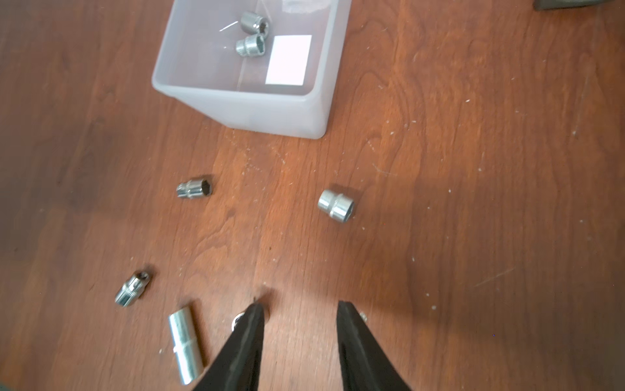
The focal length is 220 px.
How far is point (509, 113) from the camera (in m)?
0.15
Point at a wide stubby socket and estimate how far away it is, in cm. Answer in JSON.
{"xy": [336, 205], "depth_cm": 15.5}
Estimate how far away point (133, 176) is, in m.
0.23
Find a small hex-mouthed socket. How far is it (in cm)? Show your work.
Location: (194, 188)
Edges: (176, 191), (210, 186)
Span in the image = √((210 - 176)² + (191 - 186)²) = 34 px
True span ≈ 2.9 cm
Depth = focal length × true span / span in the image = 220 × 2.9 / 34 = 18.8 cm
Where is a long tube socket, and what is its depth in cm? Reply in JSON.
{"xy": [186, 343], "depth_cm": 17.1}
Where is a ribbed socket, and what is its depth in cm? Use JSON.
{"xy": [133, 287], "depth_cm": 19.1}
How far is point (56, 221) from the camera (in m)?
0.25
